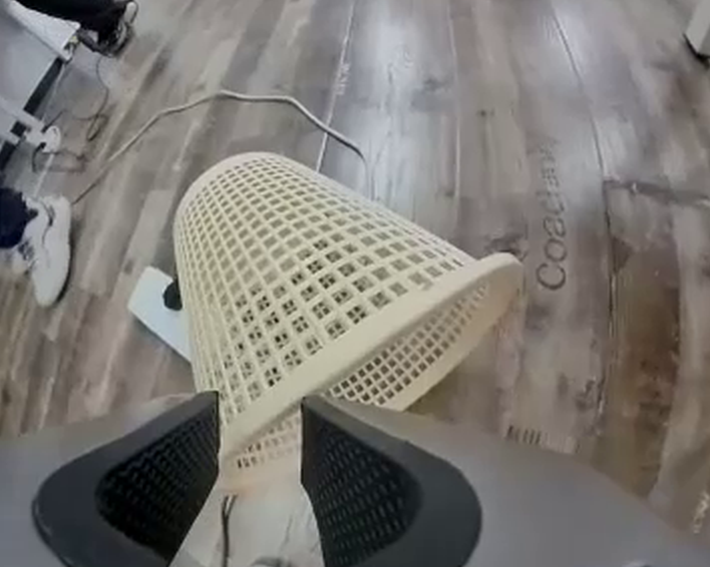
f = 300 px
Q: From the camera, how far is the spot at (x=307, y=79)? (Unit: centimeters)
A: 49 centimeters.
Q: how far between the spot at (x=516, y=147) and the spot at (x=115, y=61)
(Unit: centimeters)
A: 150 centimeters.
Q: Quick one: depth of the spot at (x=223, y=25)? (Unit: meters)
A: 0.63 meters.
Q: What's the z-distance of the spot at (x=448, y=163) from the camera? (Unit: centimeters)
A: 40 centimeters.
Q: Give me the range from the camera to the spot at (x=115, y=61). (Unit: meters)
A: 0.80 meters.
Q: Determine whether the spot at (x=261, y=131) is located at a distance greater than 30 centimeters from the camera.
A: Yes.
